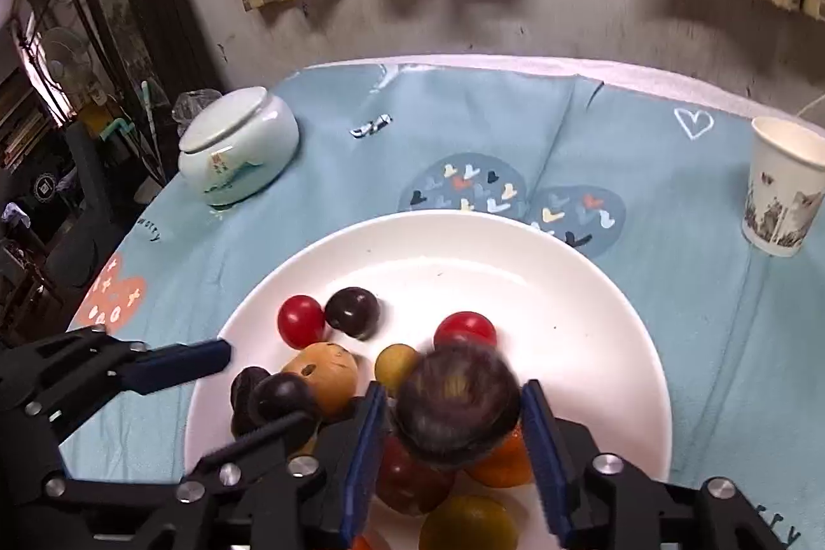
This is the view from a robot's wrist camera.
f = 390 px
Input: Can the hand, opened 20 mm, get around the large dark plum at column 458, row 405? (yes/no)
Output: no
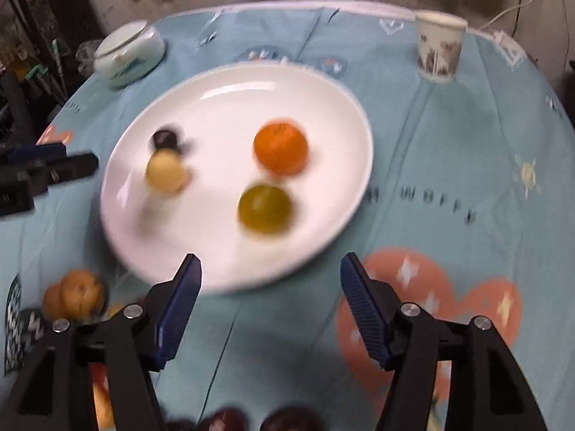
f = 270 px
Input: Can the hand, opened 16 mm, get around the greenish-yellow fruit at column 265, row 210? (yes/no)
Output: no
